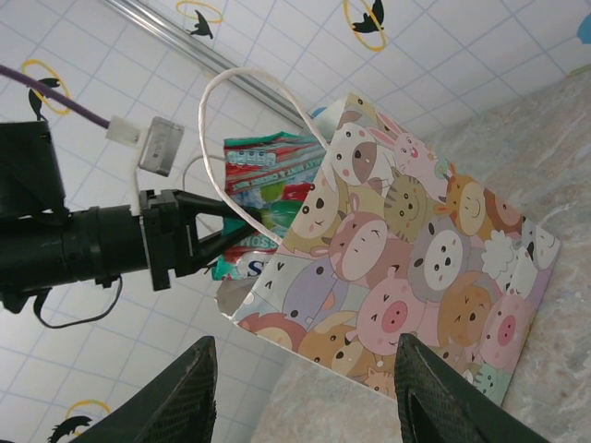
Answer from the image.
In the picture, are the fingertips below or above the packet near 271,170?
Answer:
The fingertips appear below the packet near 271,170 in the picture.
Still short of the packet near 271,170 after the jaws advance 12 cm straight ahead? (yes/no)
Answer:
yes
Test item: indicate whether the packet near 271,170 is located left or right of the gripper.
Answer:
Left, judging by the image.
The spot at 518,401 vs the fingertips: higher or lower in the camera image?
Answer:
The spot at 518,401 is lower in the camera image.
